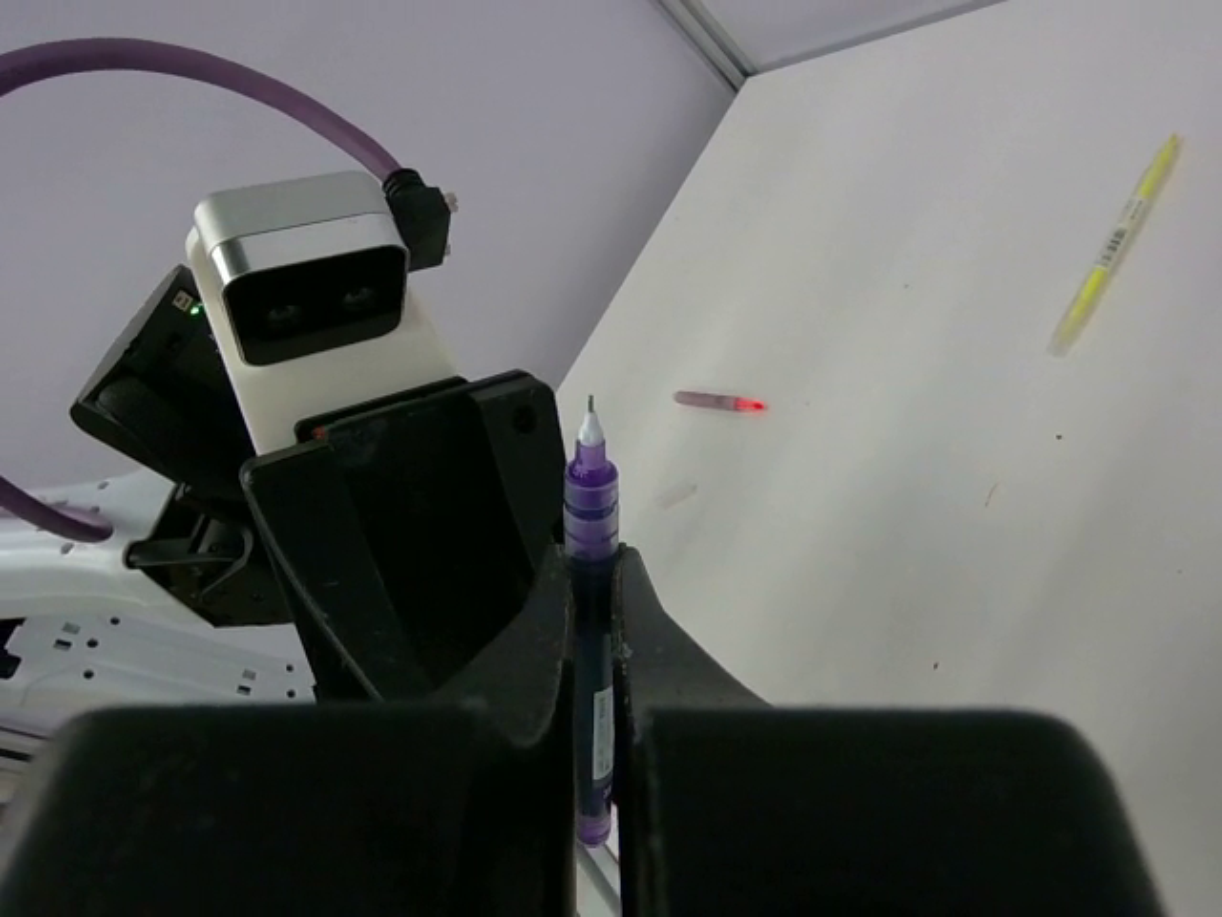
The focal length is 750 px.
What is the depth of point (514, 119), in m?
0.80
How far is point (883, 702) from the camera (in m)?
0.39
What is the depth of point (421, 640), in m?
0.19
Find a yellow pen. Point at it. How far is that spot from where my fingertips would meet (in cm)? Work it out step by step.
Where the fingertips would meet: at (597, 564), depth ~ 14.9 cm
Yellow pen: at (1138, 205), depth ~ 42.0 cm
Forward = object depth - fingertip depth = 42.0 - 14.9 = 27.1 cm
Right of the fingertips ~ 30.4 cm
Down from the fingertips ~ -16.6 cm
Distance = sqrt(forward**2 + right**2 + down**2) = sqrt(27.1**2 + 30.4**2 + (-16.6)**2) = 44.0 cm
